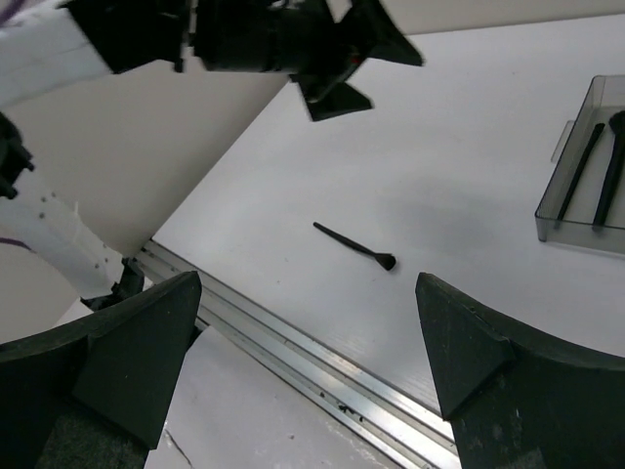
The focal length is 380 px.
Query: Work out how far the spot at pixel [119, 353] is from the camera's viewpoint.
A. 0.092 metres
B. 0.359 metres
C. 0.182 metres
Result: A
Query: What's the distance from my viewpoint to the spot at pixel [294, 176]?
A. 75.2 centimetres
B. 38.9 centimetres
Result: A
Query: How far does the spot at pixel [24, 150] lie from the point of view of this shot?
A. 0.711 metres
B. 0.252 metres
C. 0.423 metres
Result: C
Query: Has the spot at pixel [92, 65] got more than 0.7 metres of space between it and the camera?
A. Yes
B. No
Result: B
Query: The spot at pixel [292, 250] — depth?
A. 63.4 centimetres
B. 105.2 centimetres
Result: A
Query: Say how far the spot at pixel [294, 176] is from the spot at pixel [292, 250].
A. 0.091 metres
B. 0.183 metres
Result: B
